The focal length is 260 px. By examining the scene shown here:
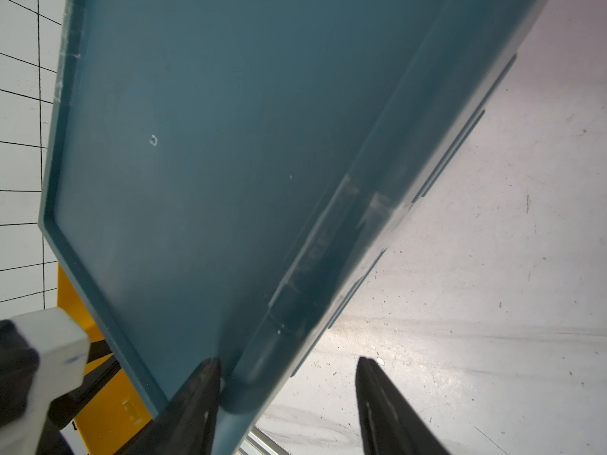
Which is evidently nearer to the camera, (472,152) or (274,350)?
(274,350)

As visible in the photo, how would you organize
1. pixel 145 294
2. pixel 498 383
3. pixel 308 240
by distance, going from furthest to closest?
pixel 498 383 → pixel 145 294 → pixel 308 240

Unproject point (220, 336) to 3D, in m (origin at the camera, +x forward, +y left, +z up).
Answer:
(0.095, 0.031, -0.038)

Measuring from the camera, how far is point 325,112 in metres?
0.072

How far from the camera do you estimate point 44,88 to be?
0.471m

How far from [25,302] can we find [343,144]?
2.502ft

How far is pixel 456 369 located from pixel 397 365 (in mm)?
55

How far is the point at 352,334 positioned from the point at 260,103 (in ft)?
0.914

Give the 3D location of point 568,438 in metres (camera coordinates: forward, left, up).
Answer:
(0.224, -0.220, -0.165)

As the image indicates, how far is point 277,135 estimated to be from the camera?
0.079 m

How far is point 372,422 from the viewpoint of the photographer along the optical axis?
0.082 meters

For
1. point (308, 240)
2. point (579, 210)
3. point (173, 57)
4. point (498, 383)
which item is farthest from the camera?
point (498, 383)

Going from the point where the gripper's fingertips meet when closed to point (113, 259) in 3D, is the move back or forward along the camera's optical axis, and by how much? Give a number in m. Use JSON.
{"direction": "forward", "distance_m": 0.031}

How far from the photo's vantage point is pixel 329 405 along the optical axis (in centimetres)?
32.2

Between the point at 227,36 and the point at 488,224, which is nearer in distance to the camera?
the point at 227,36

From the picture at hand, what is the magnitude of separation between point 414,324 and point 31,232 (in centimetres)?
71.7

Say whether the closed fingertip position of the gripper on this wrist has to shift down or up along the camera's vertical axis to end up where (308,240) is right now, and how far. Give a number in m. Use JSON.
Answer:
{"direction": "up", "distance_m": 0.047}

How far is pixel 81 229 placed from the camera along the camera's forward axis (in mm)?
141

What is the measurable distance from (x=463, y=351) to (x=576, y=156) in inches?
7.05

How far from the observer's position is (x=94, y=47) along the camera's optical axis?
11.2 centimetres

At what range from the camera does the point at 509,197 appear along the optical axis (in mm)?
231

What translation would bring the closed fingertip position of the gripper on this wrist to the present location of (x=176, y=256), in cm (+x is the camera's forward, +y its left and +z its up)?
(0.8, 4.9, 3.9)

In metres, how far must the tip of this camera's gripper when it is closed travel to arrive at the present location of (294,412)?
0.311

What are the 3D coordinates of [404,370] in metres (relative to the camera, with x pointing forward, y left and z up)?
(0.278, -0.107, -0.142)

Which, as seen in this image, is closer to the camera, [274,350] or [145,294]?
[274,350]

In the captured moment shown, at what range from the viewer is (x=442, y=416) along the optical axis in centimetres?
26.5

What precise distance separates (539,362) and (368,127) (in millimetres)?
280
